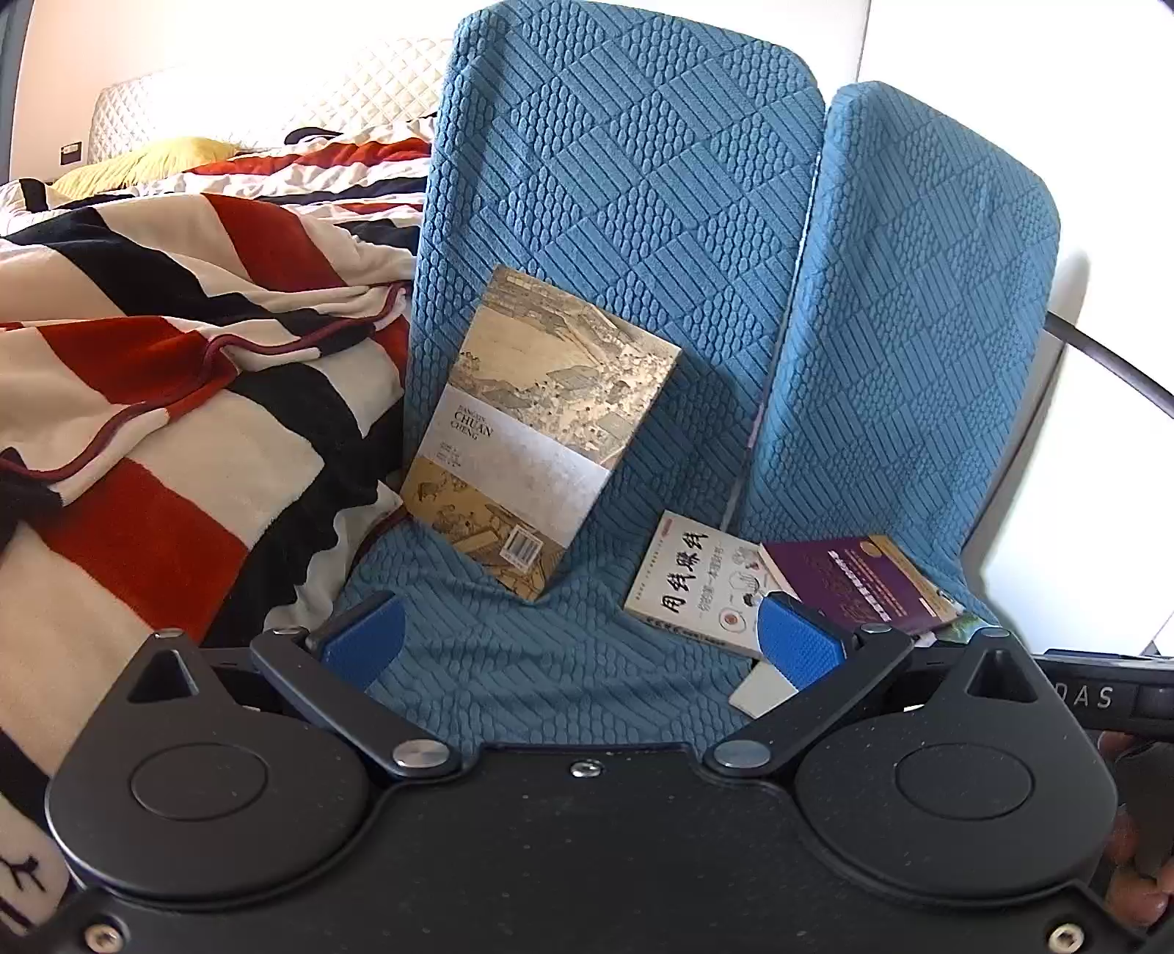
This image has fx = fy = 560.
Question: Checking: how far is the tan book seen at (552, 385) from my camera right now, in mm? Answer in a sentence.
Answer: The depth of the tan book seen at (552, 385) is 528 mm.

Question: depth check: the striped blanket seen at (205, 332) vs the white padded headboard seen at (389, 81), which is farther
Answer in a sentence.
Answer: From the camera's viewpoint, the farther of the striped blanket seen at (205, 332) and the white padded headboard seen at (389, 81) is the white padded headboard.

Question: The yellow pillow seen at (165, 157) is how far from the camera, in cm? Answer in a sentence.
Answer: The estimated depth of the yellow pillow seen at (165, 157) from the camera is 105.9 cm.

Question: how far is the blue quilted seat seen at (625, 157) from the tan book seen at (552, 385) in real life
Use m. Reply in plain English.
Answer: Straight-line distance, the tan book seen at (552, 385) to the blue quilted seat seen at (625, 157): 0.238 m.

